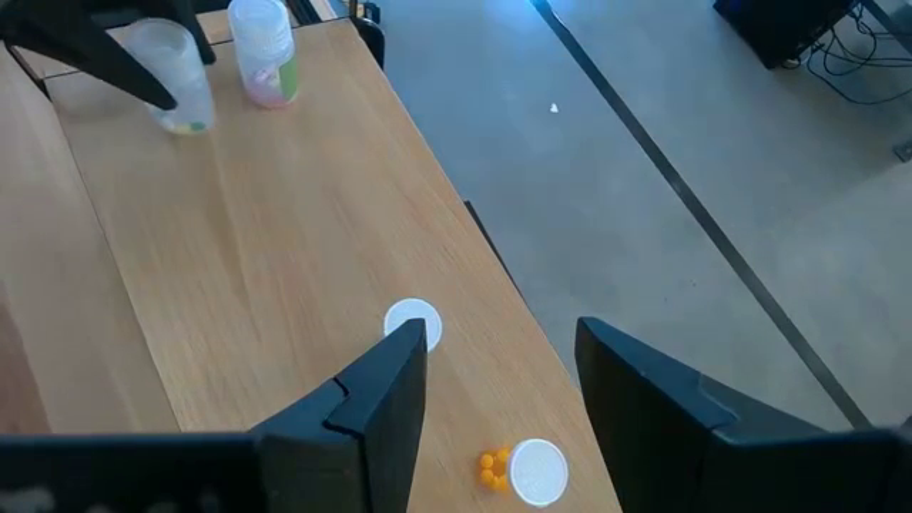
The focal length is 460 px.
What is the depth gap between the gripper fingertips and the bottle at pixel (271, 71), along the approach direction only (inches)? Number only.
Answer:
8.4
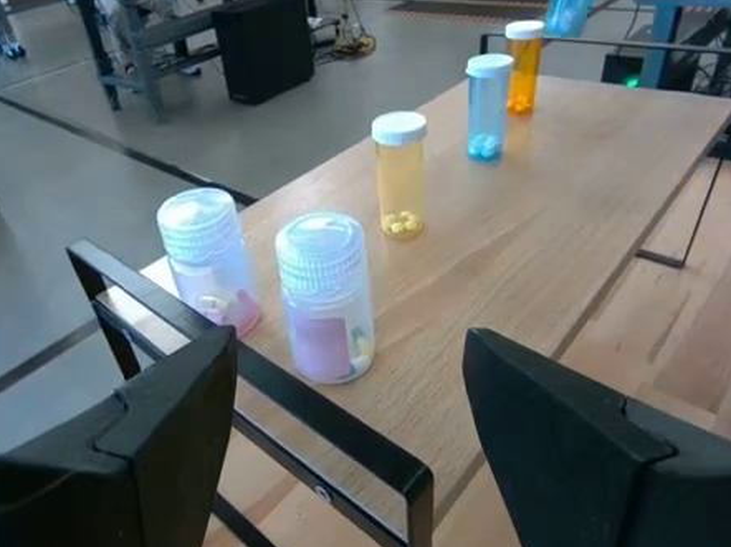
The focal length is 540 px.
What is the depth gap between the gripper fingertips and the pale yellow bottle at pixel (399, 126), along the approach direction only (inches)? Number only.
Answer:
6.7
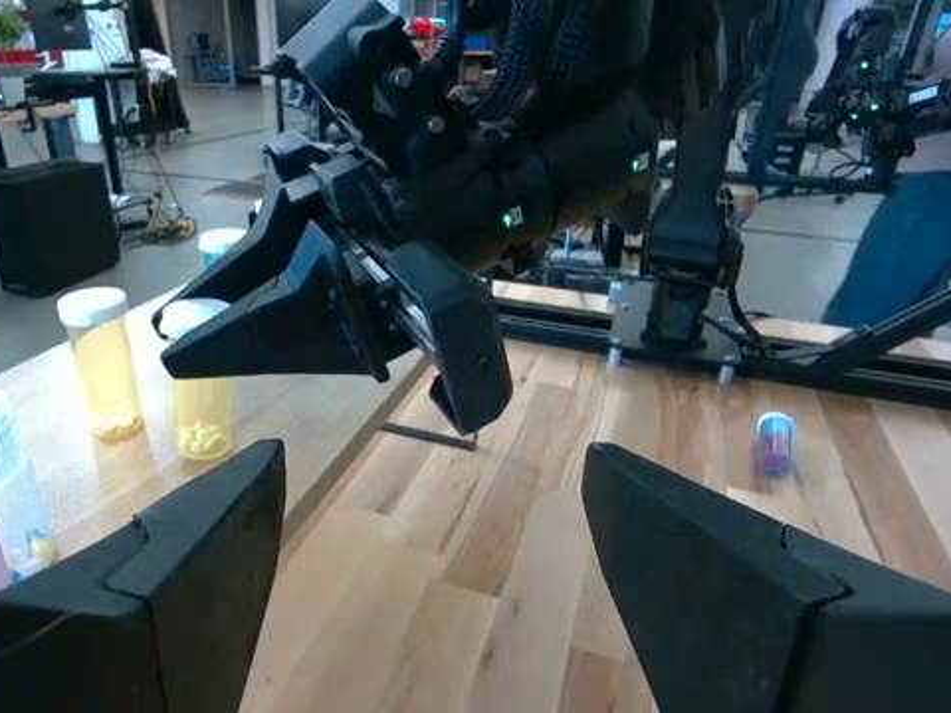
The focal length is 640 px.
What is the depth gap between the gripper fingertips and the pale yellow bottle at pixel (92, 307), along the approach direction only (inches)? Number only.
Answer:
6.1
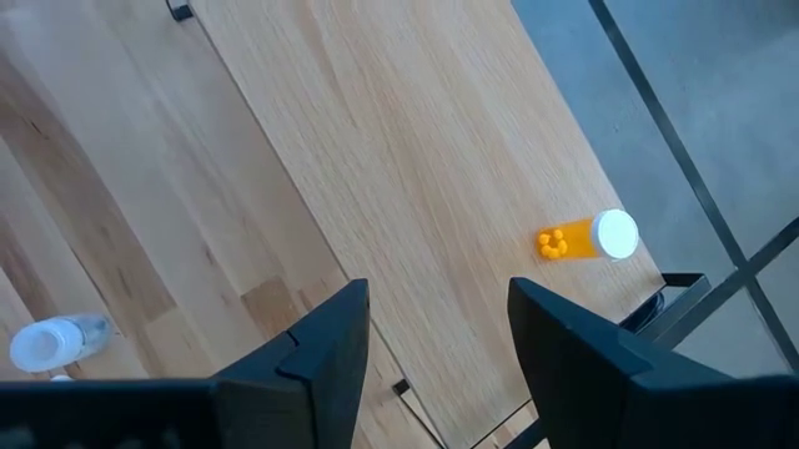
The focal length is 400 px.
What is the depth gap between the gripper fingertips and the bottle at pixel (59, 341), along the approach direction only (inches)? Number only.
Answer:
4.7
